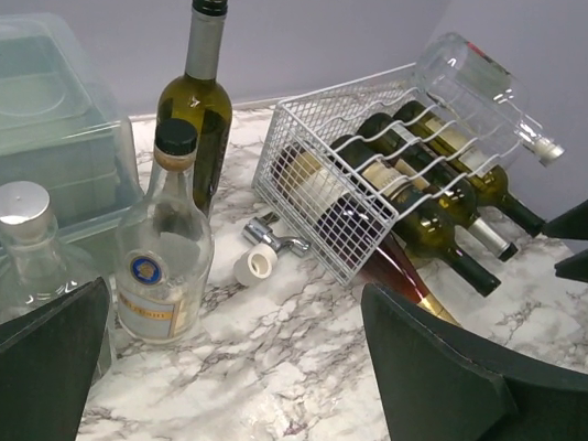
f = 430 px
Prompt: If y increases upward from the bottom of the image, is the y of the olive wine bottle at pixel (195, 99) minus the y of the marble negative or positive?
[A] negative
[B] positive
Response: B

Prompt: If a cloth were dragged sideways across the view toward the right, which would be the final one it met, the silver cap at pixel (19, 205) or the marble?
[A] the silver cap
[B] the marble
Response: B

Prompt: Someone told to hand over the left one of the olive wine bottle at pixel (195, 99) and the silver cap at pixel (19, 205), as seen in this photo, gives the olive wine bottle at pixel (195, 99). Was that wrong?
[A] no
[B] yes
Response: B

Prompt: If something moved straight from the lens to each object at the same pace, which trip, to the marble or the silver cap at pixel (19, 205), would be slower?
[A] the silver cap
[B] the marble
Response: B

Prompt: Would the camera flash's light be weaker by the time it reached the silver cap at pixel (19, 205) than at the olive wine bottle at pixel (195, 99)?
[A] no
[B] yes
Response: A

